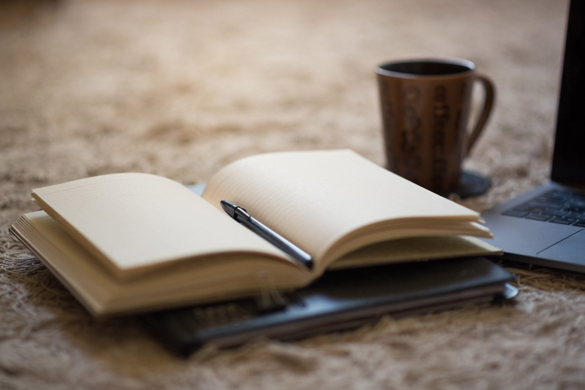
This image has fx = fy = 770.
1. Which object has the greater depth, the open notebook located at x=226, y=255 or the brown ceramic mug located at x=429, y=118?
brown ceramic mug
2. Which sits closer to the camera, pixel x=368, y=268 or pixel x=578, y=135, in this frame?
pixel x=368, y=268
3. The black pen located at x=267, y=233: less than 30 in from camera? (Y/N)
Y
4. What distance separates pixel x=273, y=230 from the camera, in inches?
19.8
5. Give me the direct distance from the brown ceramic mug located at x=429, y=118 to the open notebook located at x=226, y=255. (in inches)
11.1
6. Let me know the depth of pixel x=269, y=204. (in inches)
20.5
